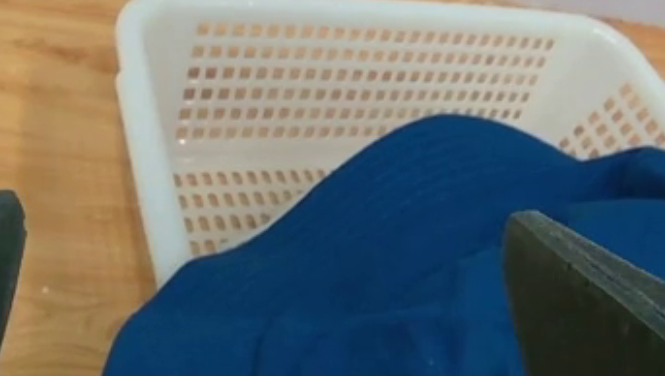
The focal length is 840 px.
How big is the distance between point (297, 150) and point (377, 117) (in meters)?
0.06

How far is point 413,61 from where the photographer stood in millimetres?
520

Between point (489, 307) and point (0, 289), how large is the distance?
14.0 cm

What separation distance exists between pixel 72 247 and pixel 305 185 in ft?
0.50

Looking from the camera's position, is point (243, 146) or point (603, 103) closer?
point (243, 146)

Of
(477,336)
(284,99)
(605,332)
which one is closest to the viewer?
(605,332)

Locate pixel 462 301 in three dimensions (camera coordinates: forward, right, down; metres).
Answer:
(0.237, 0.035, 0.031)

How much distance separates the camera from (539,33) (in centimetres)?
54.6

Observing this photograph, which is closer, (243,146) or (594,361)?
(594,361)

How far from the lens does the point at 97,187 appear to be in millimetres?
468

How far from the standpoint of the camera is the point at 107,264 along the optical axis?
0.44m

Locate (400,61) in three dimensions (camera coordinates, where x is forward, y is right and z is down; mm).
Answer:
(515, 41, -79)

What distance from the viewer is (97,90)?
0.51 meters

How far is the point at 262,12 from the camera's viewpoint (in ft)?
1.49

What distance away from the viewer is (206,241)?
471 mm

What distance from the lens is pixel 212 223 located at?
0.48 m

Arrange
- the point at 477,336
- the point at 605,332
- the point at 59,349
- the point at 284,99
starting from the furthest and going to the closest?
the point at 284,99 → the point at 59,349 → the point at 477,336 → the point at 605,332

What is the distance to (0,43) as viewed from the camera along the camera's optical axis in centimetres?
50.4

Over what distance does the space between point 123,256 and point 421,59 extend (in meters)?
0.22

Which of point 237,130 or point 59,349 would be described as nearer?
point 59,349

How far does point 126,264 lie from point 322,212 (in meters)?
0.13

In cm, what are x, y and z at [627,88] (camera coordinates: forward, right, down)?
(55.1, 18.8, -6.5)

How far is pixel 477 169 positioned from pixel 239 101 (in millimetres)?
162
